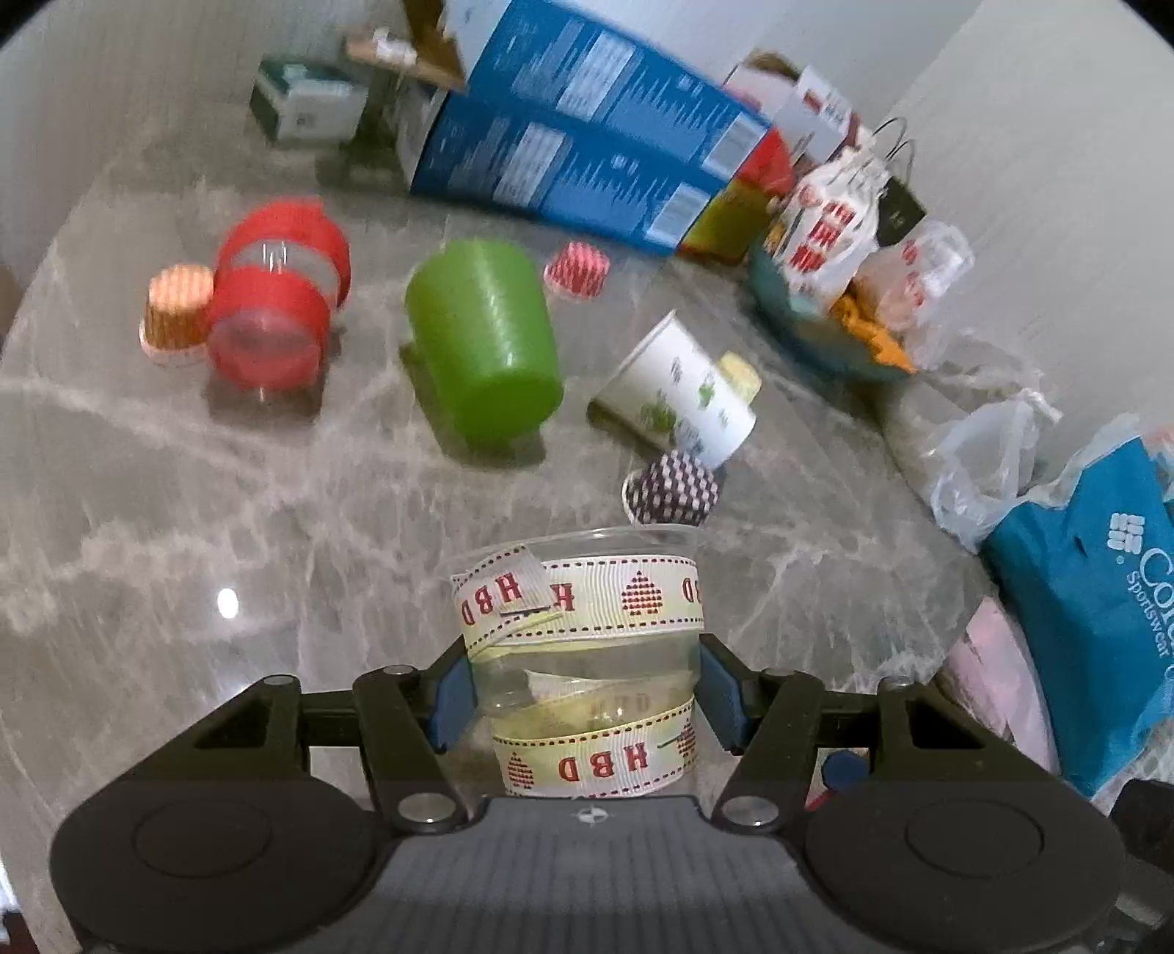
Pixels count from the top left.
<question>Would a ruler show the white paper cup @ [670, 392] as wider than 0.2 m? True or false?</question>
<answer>false</answer>
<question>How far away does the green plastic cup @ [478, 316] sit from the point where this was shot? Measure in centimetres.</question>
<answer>22.7 cm</answer>
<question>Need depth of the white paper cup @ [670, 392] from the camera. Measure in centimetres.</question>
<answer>28.5 cm</answer>
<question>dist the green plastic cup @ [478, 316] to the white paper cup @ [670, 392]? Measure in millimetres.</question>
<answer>111 mm</answer>
